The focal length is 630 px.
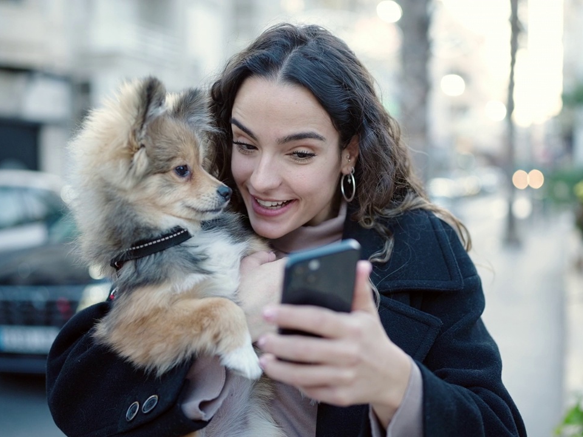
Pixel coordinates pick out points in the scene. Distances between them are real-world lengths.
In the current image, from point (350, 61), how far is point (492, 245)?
1584 cm

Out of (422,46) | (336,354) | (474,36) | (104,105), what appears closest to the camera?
(336,354)

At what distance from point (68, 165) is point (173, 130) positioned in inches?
17.1

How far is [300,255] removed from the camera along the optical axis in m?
1.18

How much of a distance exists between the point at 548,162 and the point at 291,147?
3840 cm

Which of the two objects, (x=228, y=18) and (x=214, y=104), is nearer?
(x=214, y=104)

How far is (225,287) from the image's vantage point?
1981 mm

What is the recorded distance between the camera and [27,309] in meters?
6.30

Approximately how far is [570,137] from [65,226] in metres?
32.5

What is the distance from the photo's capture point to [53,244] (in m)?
7.70

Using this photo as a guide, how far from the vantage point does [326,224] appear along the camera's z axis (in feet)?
7.49

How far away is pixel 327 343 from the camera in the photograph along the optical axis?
1184 mm

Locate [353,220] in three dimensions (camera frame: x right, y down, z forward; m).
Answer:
(0.22, 0.01, 2.22)

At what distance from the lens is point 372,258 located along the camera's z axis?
81.4 inches

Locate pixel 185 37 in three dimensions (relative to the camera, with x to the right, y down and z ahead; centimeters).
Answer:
(-387, -662, 2324)

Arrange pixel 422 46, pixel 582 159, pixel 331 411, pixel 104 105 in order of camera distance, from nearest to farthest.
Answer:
pixel 331 411 → pixel 104 105 → pixel 422 46 → pixel 582 159

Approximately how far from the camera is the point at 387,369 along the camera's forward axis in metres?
1.29

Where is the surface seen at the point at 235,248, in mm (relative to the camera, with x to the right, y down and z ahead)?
(-185, 100, 2110)

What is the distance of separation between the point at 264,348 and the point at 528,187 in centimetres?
3470

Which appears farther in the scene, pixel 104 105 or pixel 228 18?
pixel 228 18

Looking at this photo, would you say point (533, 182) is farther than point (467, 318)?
Yes

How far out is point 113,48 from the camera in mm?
19181

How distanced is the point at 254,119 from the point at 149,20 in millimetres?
22484
